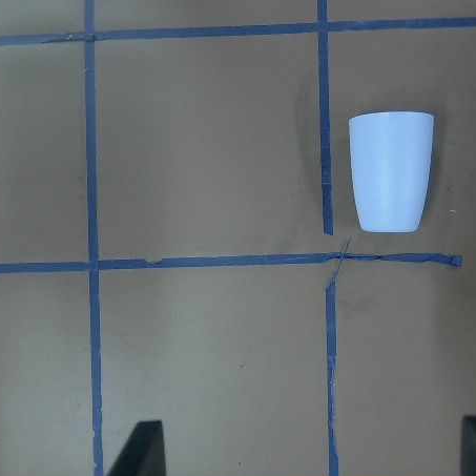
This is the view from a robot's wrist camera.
- does the gripper need to shift left to line up with the plastic cup near (391, 142)
= no
- Robot self-check: advance 68 centimeters in gripper direction; still short of the plastic cup near (391, 142)?
= no
- From the wrist camera's point of view, how high or low is the plastic cup near (391, 142) relative to the gripper's aim? In cm, please. Leave out the unit. Use signs: + is up.
= 12.8
